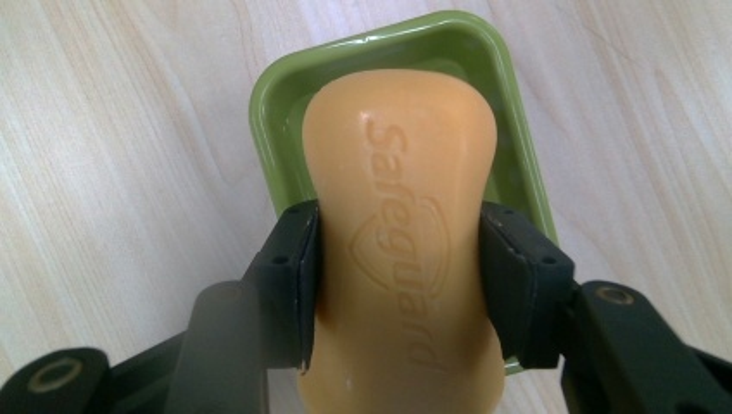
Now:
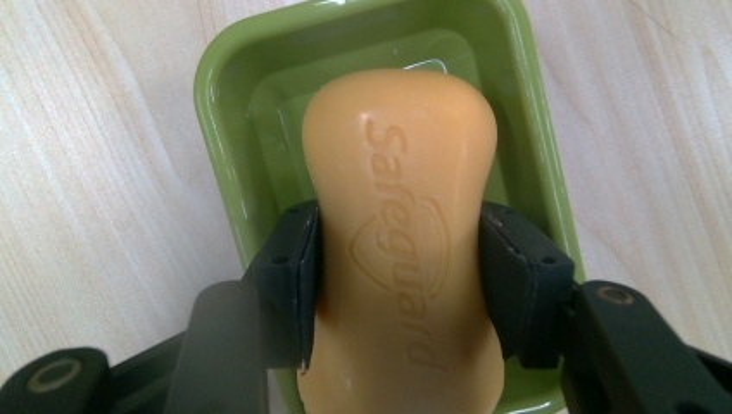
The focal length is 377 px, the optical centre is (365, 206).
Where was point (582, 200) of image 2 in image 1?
[562, 196]
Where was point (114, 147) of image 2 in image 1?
[171, 157]
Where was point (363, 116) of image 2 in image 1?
moved
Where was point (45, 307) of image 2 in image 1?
[111, 294]
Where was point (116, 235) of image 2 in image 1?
[171, 231]
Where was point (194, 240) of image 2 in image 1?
[237, 234]
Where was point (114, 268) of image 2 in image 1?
[169, 259]
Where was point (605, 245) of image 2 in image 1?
[583, 234]
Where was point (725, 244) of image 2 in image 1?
[684, 231]
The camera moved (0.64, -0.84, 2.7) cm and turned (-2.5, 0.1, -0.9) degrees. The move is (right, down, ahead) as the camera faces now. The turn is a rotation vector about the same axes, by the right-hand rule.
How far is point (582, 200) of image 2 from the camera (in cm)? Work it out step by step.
Match in image 1: (562, 196)
Lens distortion: small
Without the rotation = (562, 196) rotated by (2.5, -0.1, 0.9) degrees = (562, 183)
Parallax in x = 562 - 582 = -20 px
Pixels from centre = 562 - 365 = 197 px
Depth = (focal length * move right - pixels from centre * move ahead) / parallax = (377 * 0.64 - 197 * 2.7) / (-20) = (241.28 - 531.9) / (-20) = -290.62 / (-20) = 14.5 cm
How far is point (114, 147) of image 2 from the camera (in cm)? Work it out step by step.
Match in image 1: (171, 157)
Lens distortion: small
Without the rotation = (171, 157) rotated by (2.5, -0.1, 0.9) degrees = (170, 137)
Parallax in x = 170 - 114 = 56 px
Pixels from centre = 170 - 365 = -195 px
Depth = (focal length * move right - pixels from centre * move ahead) / parallax = (377 * 0.64 - (-195) * 2.7) / 56 = (241.28 - (-526.5)) / 56 = 767.78 / 56 = 13.7 cm
